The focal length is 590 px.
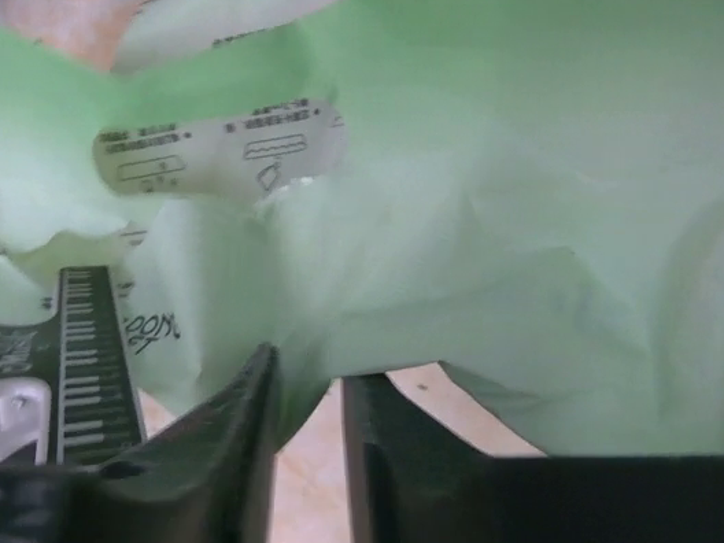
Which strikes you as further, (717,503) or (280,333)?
(280,333)

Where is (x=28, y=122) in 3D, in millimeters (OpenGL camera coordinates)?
(-101, 45, -173)

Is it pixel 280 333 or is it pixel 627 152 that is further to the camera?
pixel 627 152

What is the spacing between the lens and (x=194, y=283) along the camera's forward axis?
0.147 m

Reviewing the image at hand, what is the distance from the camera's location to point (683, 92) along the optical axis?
24.0 centimetres

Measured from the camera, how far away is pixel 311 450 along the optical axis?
30.8 cm

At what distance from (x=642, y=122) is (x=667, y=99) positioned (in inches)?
0.53

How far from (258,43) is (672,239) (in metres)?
0.176

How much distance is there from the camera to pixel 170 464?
7.6 centimetres

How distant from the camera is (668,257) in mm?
240

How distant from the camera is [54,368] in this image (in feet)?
0.452

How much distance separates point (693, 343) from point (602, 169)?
0.078 metres

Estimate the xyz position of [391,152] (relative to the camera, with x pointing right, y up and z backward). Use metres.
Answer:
(0.007, 0.030, -0.152)

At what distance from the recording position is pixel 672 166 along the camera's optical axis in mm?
243

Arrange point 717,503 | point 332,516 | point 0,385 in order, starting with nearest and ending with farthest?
point 717,503, point 0,385, point 332,516

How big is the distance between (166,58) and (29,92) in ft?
0.140

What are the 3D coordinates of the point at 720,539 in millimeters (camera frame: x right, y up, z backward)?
(19, -14, -33)

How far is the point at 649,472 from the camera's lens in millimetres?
37

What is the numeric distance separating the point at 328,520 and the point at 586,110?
0.231 metres

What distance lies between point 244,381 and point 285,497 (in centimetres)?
21.8

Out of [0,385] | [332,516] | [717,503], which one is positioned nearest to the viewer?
[717,503]

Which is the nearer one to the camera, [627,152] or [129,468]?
[129,468]

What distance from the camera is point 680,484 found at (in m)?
0.035
